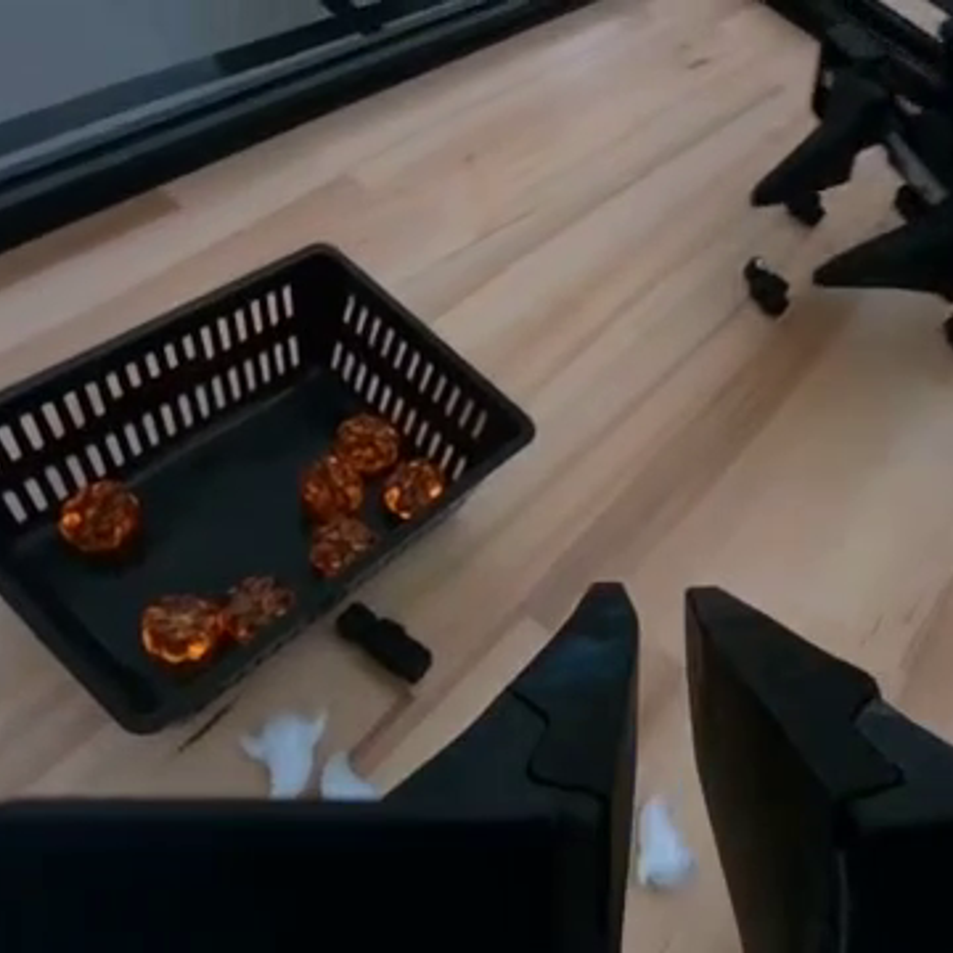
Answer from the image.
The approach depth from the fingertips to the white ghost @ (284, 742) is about 5 in.
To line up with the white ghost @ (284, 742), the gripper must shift left.
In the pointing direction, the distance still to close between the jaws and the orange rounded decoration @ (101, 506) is 7 in.
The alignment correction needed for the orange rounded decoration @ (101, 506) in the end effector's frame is 7 in left and 2 in down.
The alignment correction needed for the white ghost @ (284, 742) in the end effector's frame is 4 in left and 4 in down.
